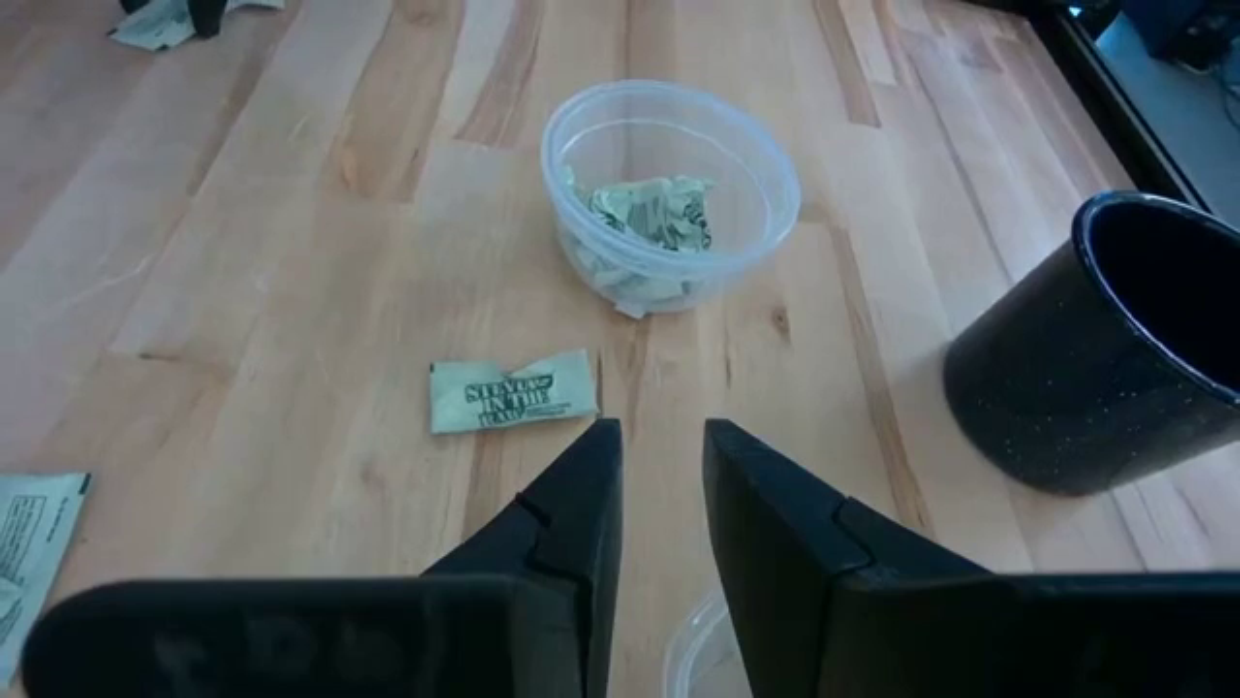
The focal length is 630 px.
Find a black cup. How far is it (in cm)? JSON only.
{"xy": [1091, 371], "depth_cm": 21.9}
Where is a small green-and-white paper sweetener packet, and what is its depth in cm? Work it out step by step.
Position in the image: (485, 398)
Edge pixels: (430, 399), (594, 383)
Size in the image = √((594 − 430)² + (399 − 383)²) = 165 px
True size ≈ 6.2 cm
Distance = focal length × true size / size in the image = 630 × 6.2 / 165 = 23.7 cm
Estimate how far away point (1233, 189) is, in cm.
212.5
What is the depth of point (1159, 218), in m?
0.246
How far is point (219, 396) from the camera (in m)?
0.217
